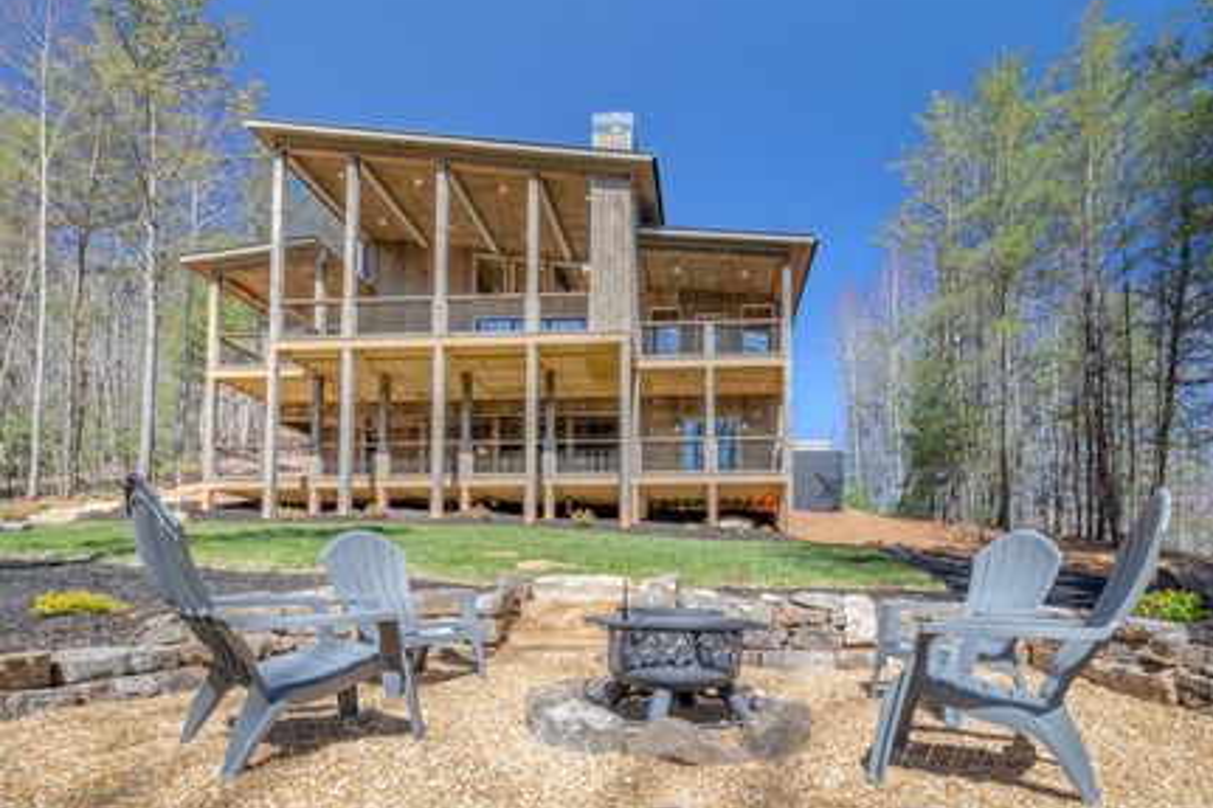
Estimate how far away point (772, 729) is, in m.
3.379
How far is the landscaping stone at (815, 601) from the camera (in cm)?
523.6
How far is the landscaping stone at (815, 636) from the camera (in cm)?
512.9
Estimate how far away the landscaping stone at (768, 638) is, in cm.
512.1
